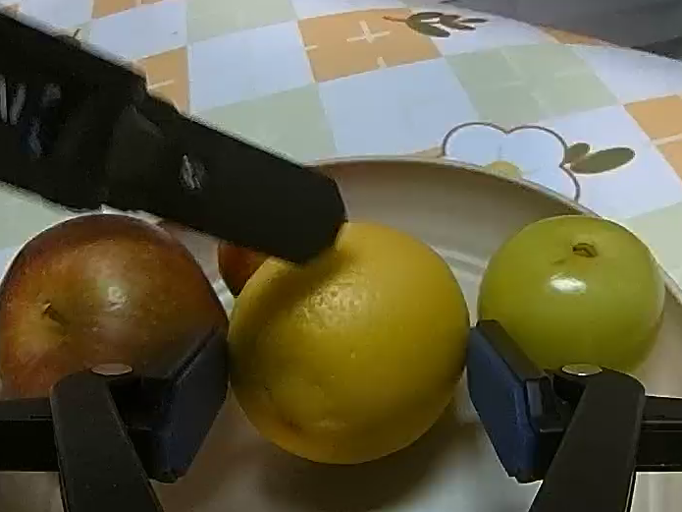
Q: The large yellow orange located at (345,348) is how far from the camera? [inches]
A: 5.2 inches
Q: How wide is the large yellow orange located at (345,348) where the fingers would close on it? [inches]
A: 2.0 inches
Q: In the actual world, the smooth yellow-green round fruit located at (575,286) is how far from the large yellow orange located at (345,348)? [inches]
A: 2.3 inches
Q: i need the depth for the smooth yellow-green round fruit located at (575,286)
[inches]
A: 6.3 inches
